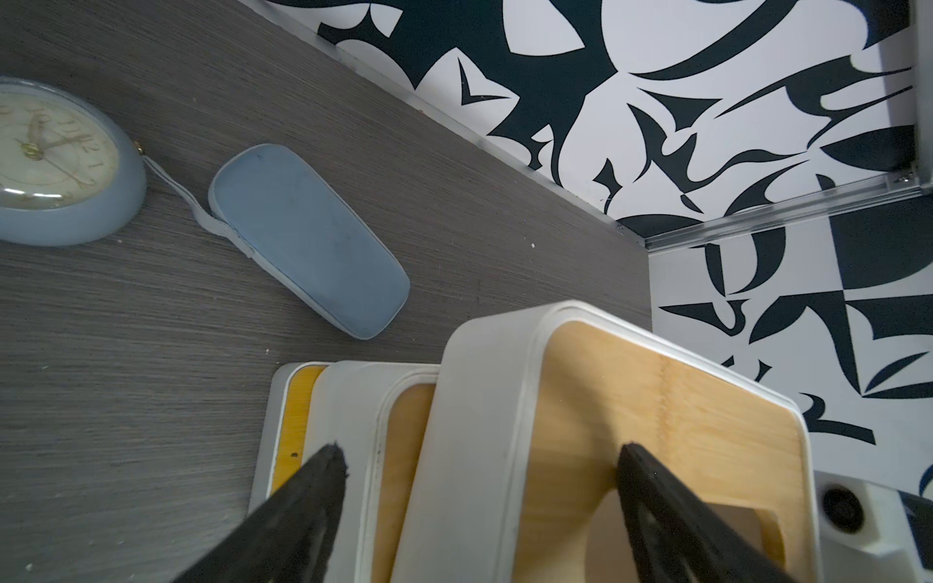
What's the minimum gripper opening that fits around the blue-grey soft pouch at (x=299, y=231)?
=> My estimate is 8.3 cm.
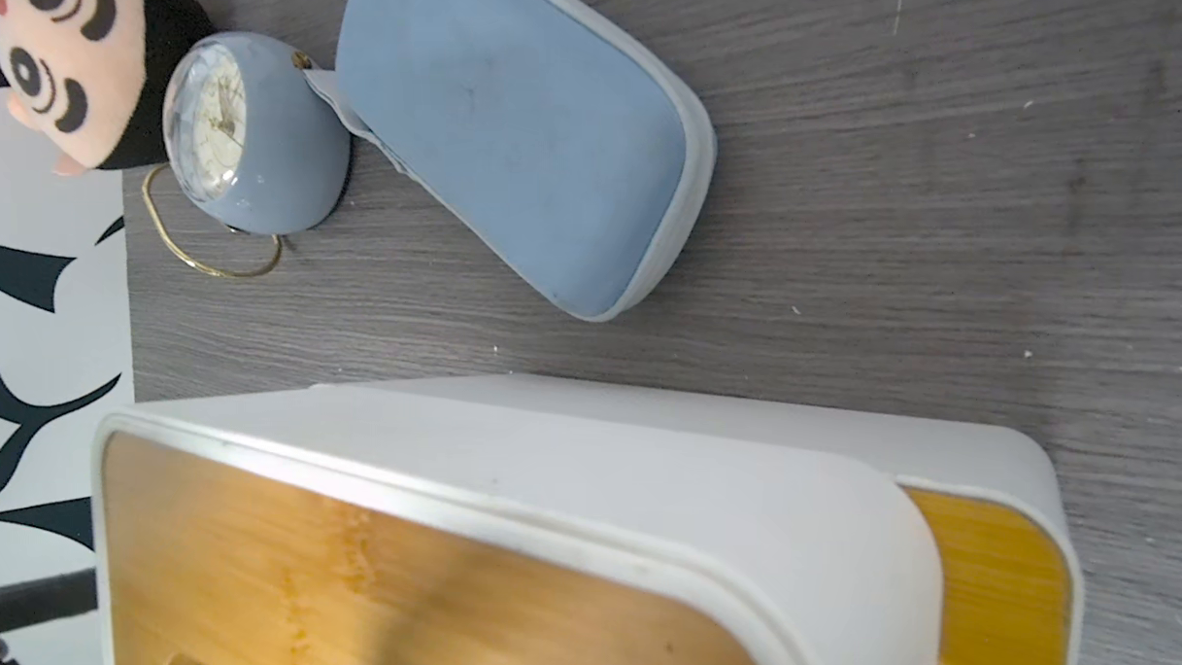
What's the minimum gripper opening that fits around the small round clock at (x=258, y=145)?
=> My estimate is 8.1 cm.
